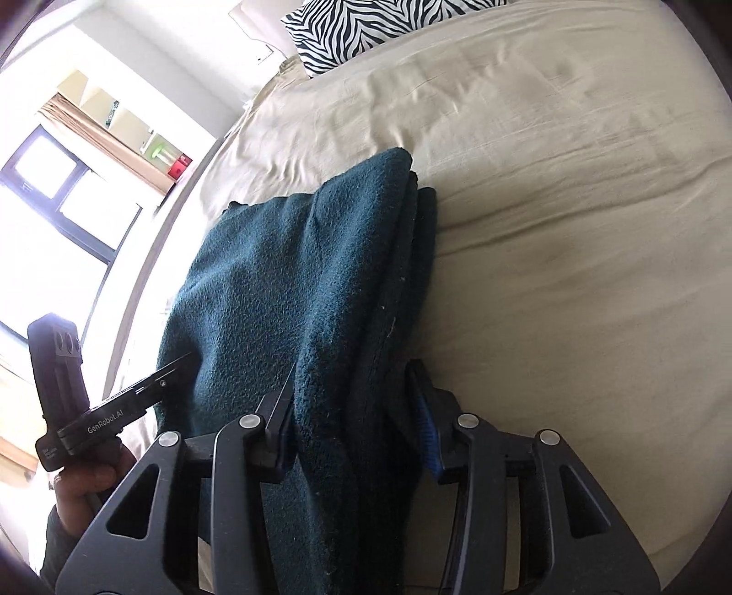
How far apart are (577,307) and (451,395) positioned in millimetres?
61

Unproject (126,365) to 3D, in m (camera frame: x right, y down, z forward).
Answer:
(-0.448, 0.135, 0.397)

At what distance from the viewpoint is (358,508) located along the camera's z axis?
0.247 ft

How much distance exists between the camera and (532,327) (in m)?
0.096

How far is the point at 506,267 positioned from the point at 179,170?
2.545m

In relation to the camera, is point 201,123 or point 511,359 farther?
point 201,123

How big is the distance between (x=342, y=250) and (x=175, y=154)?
249.0cm

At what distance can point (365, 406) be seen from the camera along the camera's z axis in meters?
0.087

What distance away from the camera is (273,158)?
0.359 m

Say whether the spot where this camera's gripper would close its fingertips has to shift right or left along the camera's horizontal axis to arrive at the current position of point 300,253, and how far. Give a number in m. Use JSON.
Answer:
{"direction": "left", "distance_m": 0.034}

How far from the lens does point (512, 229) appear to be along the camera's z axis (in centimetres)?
11.8

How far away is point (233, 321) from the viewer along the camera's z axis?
154 millimetres

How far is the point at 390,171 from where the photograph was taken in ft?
0.437

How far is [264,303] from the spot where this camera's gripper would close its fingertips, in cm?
6.6

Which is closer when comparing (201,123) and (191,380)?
(191,380)

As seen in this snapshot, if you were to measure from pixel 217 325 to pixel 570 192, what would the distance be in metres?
0.211

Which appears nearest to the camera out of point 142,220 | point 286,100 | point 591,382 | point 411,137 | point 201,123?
point 591,382

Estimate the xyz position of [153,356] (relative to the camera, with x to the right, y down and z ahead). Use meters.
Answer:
(-0.273, 0.082, 0.297)

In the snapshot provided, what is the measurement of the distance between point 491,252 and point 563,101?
0.145 meters

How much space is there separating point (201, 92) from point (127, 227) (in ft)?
4.141

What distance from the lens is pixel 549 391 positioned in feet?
0.267

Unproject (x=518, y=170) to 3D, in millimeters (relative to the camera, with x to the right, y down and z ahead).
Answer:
(88, -69, 128)

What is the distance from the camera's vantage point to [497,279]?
0.371ft

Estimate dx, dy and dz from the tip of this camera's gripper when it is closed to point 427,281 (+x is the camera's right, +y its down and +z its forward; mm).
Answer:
(31, -43, 2)

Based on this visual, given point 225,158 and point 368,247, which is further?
point 225,158

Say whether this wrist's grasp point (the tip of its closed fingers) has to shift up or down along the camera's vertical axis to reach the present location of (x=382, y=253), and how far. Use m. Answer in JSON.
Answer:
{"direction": "up", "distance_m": 0.053}

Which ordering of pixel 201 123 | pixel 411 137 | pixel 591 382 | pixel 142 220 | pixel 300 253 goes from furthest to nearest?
pixel 142 220 > pixel 201 123 > pixel 411 137 > pixel 300 253 > pixel 591 382
